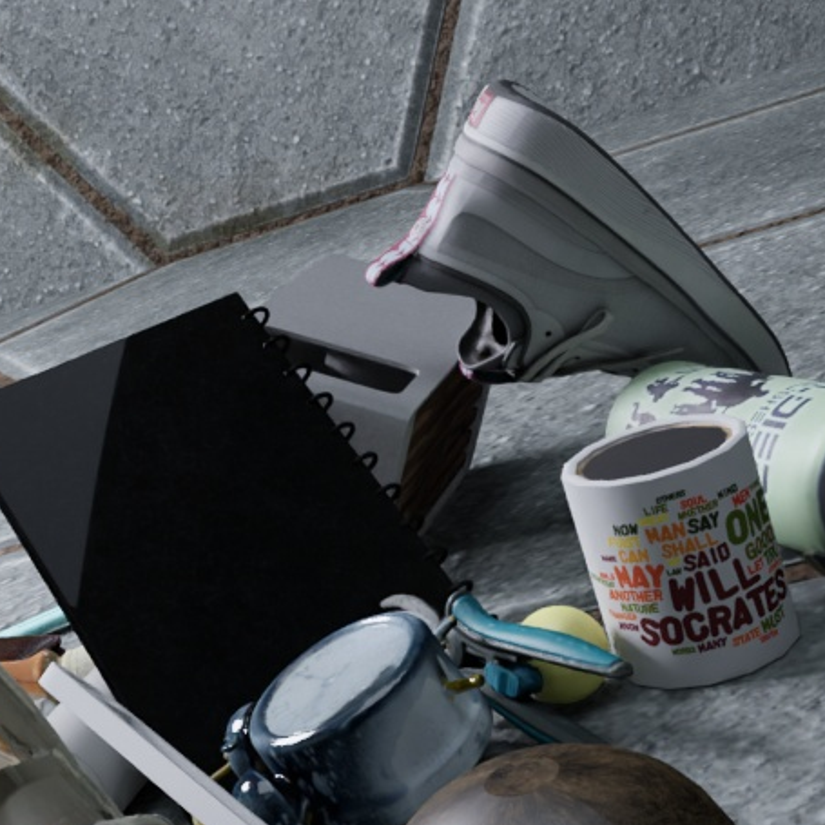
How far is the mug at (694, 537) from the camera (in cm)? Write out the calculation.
Edges: (647, 426), (720, 683)
Physical span ≈ 11.1 cm
Apparent span = sqrt((720 - 647)^2 + (683 - 426)^2) = 267 px
Focal length ≈ 1660 px
Distance from the camera = focal length * physical span / apparent span = 1660 * 11.1 / 267 = 69.0 cm
